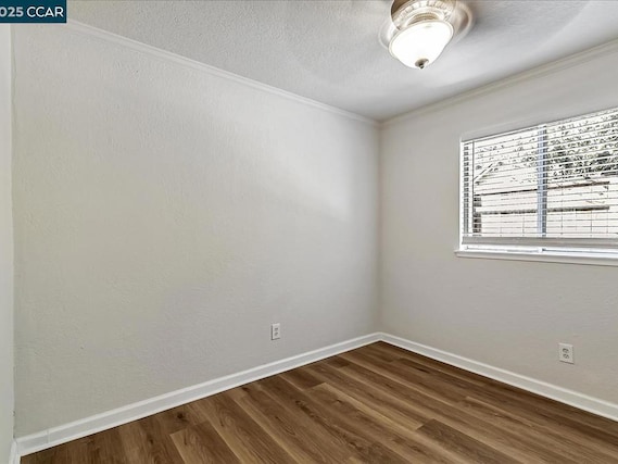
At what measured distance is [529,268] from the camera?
86.6 inches

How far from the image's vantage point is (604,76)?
1.88 metres

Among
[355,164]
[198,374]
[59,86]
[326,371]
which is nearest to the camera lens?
[59,86]

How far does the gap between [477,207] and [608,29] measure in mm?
1330

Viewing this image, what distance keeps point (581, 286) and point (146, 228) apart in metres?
2.86

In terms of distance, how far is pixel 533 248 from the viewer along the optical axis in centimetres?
224

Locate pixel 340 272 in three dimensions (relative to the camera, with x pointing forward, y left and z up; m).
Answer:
(3.01, -0.31, -0.39)

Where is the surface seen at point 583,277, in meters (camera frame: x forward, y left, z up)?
(1.95, -1.81, -0.30)

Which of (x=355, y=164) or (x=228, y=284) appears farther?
(x=355, y=164)

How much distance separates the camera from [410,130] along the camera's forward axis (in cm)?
302

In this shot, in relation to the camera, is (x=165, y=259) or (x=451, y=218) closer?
(x=165, y=259)

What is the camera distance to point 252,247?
245cm

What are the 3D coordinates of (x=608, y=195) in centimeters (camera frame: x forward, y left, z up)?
(188, -191, 24)

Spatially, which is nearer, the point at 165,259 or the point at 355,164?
the point at 165,259

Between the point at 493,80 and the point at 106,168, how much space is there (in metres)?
2.80

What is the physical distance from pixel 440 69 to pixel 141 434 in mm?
3032

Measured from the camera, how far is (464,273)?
259 centimetres

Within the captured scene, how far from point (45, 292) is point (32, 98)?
40.4 inches

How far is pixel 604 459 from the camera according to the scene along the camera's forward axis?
4.94 ft

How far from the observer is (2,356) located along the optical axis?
1.28 m

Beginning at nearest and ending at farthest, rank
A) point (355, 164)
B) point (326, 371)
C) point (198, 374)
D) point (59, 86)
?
1. point (59, 86)
2. point (198, 374)
3. point (326, 371)
4. point (355, 164)

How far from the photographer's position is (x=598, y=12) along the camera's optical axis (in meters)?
1.57

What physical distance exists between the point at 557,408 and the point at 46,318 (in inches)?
123
